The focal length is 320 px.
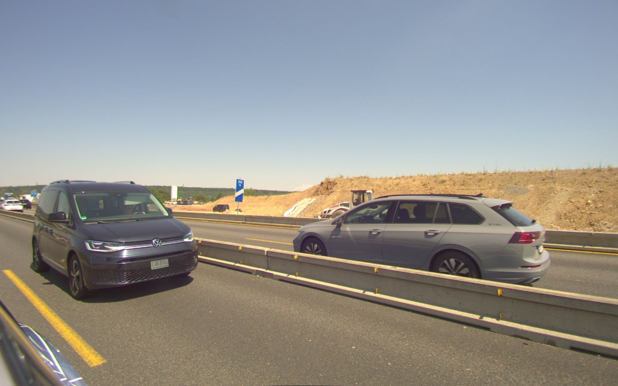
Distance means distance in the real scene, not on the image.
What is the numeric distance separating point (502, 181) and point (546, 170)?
443cm

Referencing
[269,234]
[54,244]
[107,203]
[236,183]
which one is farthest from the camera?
[236,183]

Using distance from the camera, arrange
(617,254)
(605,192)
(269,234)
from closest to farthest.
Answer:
(617,254) → (269,234) → (605,192)

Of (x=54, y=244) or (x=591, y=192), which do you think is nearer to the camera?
(x=54, y=244)

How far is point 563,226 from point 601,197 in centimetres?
3288

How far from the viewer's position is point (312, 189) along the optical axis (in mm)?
67461

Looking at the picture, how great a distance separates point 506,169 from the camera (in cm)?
3735

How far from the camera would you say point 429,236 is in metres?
4.92

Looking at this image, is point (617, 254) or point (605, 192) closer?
point (617, 254)

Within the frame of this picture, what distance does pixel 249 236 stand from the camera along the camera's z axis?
11973mm

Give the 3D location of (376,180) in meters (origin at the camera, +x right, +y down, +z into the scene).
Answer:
(10.58, -1.64, 46.90)

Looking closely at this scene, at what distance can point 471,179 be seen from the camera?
37913 mm

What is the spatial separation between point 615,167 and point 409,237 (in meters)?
37.7

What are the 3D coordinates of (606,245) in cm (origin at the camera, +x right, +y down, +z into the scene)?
(344, 60, 365)

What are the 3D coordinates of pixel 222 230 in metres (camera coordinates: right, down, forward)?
(-3.64, 1.70, 14.37)

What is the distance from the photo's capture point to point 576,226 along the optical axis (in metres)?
3.90

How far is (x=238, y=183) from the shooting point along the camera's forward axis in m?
21.0

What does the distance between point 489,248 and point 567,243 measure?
830 millimetres

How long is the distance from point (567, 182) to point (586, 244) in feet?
116

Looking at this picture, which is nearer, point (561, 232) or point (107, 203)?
point (561, 232)

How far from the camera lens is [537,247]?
4023 millimetres

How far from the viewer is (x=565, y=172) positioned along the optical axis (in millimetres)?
32774

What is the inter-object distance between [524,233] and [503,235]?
245 millimetres
